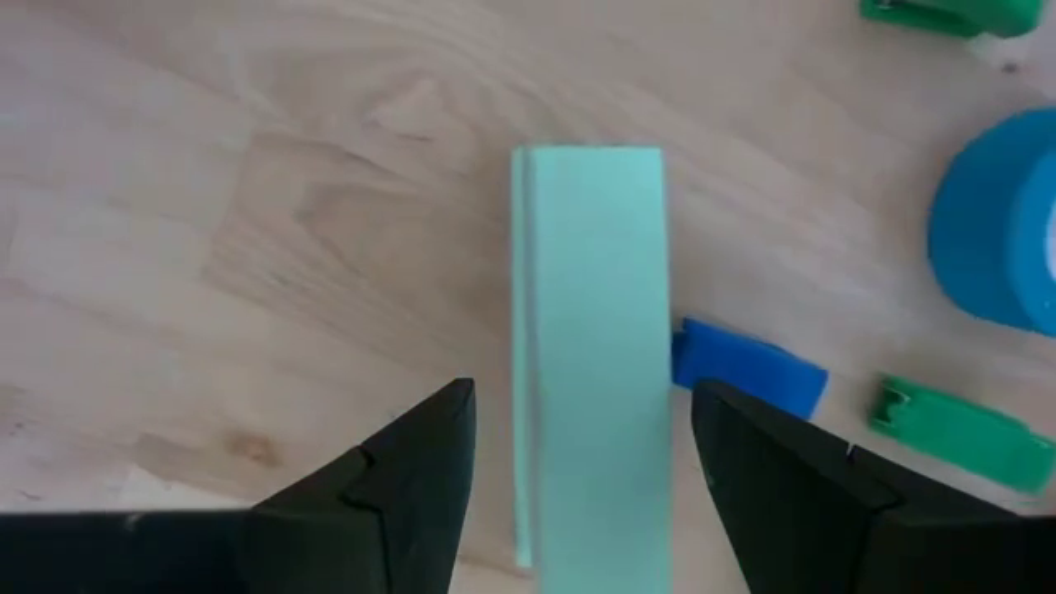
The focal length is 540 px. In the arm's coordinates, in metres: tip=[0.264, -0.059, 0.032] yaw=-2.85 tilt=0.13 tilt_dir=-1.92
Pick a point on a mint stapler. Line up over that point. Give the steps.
Mint stapler: pixel (589, 345)
Spot straight below the gripper: (580, 392)
Error right in the image ≈ 0.003 m
Error up in the image ≈ 0.009 m
Image right, in the arm's axes = (cos(yaw), sin(yaw)) = (cos(-2.85), sin(-2.85)) = (-0.958, -0.287)
Image up, in the arm's axes = (-sin(yaw), cos(yaw)) = (0.287, -0.958)
Move = error right × image right + error up × image up = 0.003 × (-0.958, -0.287) + 0.009 × (0.287, -0.958) = (0.000, -0.009) m
Target = tip + move = (0.264, -0.059) + (0.000, -0.009) = (0.264, -0.068) m
Length of the move = √(0.000² + (-0.009)²) = 0.009 m
Lined up to begin with (within 0.02 m)? 0.009 < 0.02, so yes
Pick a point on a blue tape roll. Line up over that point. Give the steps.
Blue tape roll: pixel (999, 223)
Spot straight below the gripper: (580, 392)
Error right in the image ≈ 0.112 m
Error up in the image ≈ 0.031 m
Image right, in the arm's axes = (cos(yaw), sin(yaw)) = (cos(-2.85), sin(-2.85)) = (-0.958, -0.287)
Image up, in the arm's axes = (-sin(yaw), cos(yaw)) = (0.287, -0.958)
Move = error right × image right + error up × image up = 0.112 × (-0.958, -0.287) + 0.031 × (0.287, -0.958) = (-0.098, -0.062) m
Target = tip + move = (0.264, -0.059) + (-0.098, -0.062) = (0.166, -0.121) m
Length of the move = √((-0.098)² + (-0.062)²) = 0.116 m
Lined up to begin with (within 0.02 m)? 0.116 ≥ 0.02, so no
